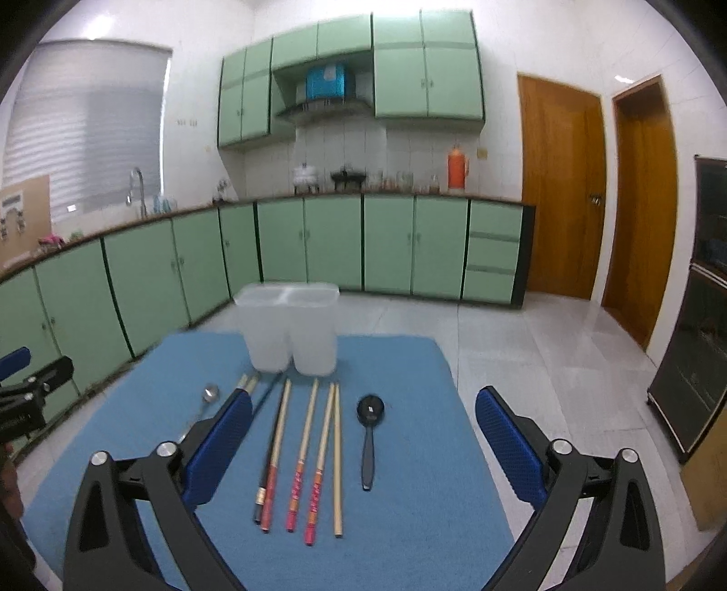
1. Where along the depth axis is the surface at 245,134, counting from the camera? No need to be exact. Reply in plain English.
Along the camera's viewing axis, the surface at 245,134 is 199 cm out.
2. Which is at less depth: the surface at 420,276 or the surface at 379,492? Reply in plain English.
Between the surface at 420,276 and the surface at 379,492, the one closer to the camera is the surface at 379,492.
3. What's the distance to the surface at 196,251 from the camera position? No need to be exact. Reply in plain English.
The camera sees the surface at 196,251 at a depth of 159 cm.
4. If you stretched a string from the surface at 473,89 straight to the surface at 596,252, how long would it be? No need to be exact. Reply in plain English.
A straight line from the surface at 473,89 to the surface at 596,252 would be 183 cm long.
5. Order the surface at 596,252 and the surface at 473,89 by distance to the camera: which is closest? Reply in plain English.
Of the surface at 596,252 and the surface at 473,89, the shallower in depth is the surface at 473,89.
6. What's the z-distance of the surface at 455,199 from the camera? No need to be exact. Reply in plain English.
The surface at 455,199 has a depth from the camera of 169 cm.
